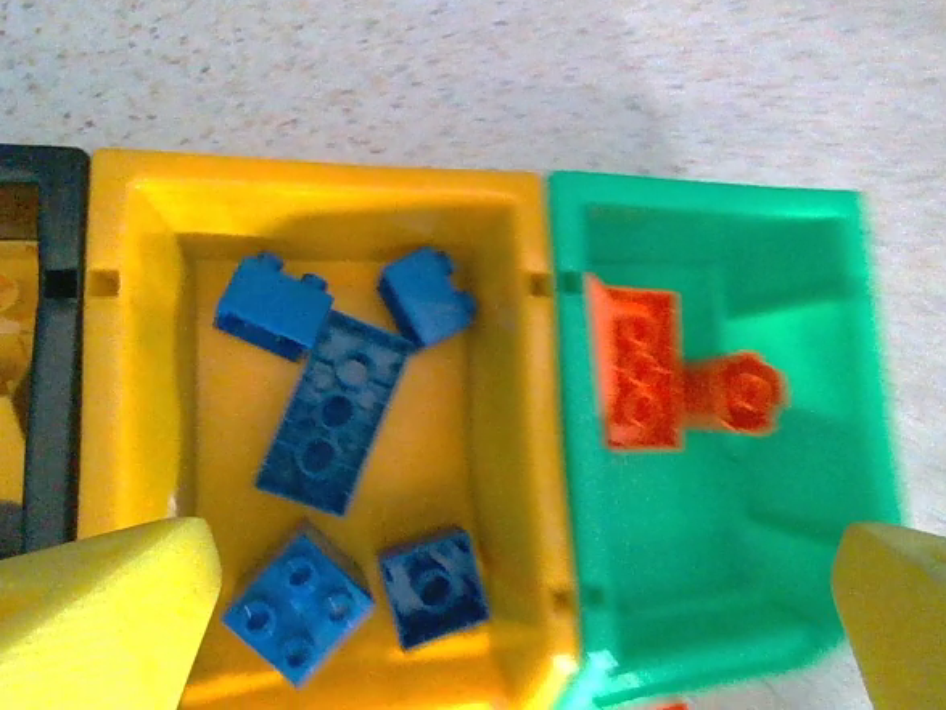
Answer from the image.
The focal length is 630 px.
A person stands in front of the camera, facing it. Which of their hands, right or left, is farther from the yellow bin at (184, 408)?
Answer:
left
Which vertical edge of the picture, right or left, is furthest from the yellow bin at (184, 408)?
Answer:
right
